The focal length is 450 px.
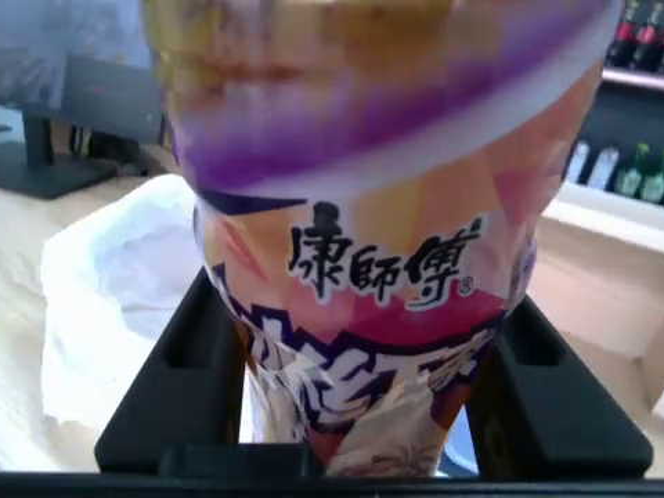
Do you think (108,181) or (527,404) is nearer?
(527,404)

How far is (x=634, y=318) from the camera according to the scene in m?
0.546

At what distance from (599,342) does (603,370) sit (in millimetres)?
56

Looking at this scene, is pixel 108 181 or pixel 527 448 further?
pixel 108 181

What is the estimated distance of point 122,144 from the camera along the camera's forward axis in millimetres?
834

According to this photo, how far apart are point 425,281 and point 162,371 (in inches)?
1.87

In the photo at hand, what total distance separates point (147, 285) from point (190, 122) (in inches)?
17.33

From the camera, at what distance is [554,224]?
0.555m

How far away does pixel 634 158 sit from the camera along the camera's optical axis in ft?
5.673

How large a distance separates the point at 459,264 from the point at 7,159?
34.78 inches

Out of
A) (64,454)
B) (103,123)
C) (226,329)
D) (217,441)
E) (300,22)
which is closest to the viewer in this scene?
(300,22)

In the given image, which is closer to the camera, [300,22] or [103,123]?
[300,22]

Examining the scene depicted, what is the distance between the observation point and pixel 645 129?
1.752 m

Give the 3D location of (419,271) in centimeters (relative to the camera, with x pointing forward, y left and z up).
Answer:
(6.5, -1.2, -0.3)

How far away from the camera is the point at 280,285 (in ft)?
0.226

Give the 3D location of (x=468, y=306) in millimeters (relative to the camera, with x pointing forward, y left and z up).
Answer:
(71, -21, -9)

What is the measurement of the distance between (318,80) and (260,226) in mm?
22

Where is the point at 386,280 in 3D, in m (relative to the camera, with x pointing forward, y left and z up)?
(0.065, -0.008, -0.004)

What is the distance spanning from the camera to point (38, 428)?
0.993ft

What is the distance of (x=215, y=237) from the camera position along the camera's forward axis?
0.072 m

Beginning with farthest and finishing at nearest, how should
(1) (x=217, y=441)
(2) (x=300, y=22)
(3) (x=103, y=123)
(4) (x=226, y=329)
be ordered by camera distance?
(3) (x=103, y=123) → (4) (x=226, y=329) → (1) (x=217, y=441) → (2) (x=300, y=22)

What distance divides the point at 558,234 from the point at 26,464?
1.864 feet

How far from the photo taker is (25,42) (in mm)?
654
